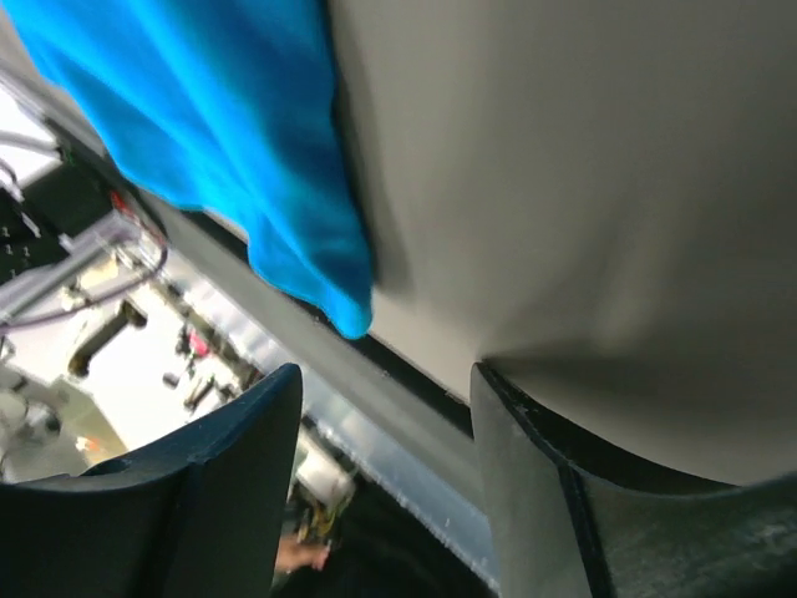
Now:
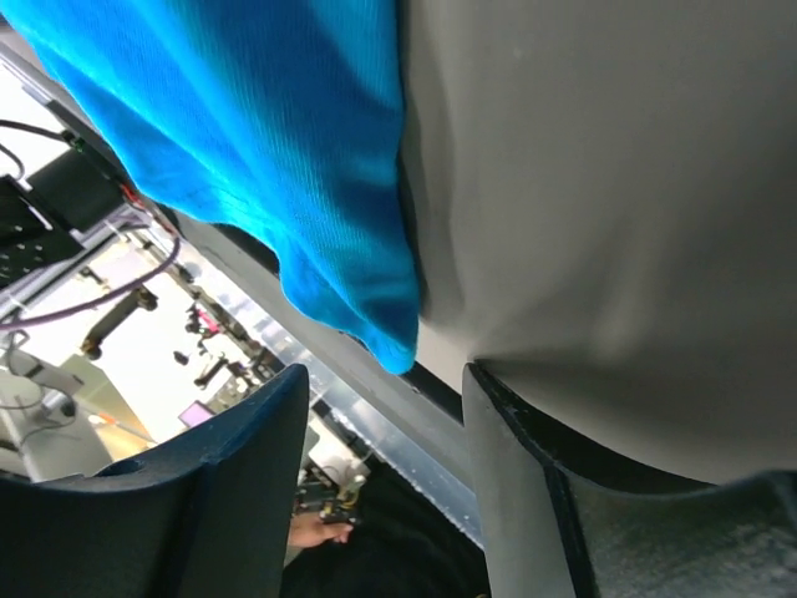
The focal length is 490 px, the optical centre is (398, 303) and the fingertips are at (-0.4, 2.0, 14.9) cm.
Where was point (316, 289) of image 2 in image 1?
[280, 258]
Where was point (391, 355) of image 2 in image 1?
[346, 317]
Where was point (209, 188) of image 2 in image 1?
[185, 170]
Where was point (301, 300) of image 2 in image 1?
[267, 271]
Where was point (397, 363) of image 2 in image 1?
[352, 325]
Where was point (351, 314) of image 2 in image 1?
[311, 278]
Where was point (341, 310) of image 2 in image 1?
[303, 277]
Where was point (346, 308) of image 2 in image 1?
[305, 271]
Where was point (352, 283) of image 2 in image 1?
[302, 234]
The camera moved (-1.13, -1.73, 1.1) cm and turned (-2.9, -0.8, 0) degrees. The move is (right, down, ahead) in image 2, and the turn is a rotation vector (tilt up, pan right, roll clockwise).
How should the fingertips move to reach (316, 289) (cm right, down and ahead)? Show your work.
In image 1: (280, 258)
Lens distortion: small
With the camera's turn undone = (280, 258) rotated by (2.9, 0.8, 0) degrees = (287, 233)
Parallax in y = 233 - 289 = -56 px
Pixels from centre = 233 - 303 = -70 px
Depth = (focal length · move down - pixels from centre · move ahead) / parallax = (490 · (-1.73) - (-70) · 1.1) / (-56) = (-847.7 - (-77)) / (-56) = -770.7 / (-56) = 13.8 cm
Right of the camera = (x - centre x) · depth / focal length = (316 - 398) · 13.8 / 490 = -2.3 cm
Down from the camera = (y - centre y) · depth / focal length = (289 - 303) · 13.8 / 490 = -0.4 cm
Offset = (right, down, depth) - fingertips = (-2.3, -0.4, 13.8) - (-0.4, 2.0, 14.9) = (-1.9, -2.4, -1.1) cm
Is that point where the fingertips would close? no
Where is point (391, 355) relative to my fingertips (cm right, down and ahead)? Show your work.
In image 1: (346, 317)
Lens distortion: small
With the camera's turn undone = (346, 317) rotated by (2.9, 0.8, 0) degrees = (353, 292)
Parallax in y = 292 - 355 = -63 px
Pixels from centre = 292 - 303 = -11 px
Depth = (focal length · move down - pixels from centre · move ahead) / parallax = (490 · (-1.73) - (-11) · 1.1) / (-63) = (-847.7 - (-12.1)) / (-63) = -835.6 / (-63) = 13.3 cm
Right of the camera = (x - centre x) · depth / focal length = (391 - 398) · 13.3 / 490 = -0.2 cm
Down from the camera = (y - centre y) · depth / focal length = (355 - 303) · 13.3 / 490 = 1.4 cm
Offset = (right, down, depth) - fingertips = (-0.2, 1.4, 13.3) - (-0.4, 2.0, 14.9) = (0.2, -0.6, -1.6) cm
Is that point where the fingertips would close? maybe
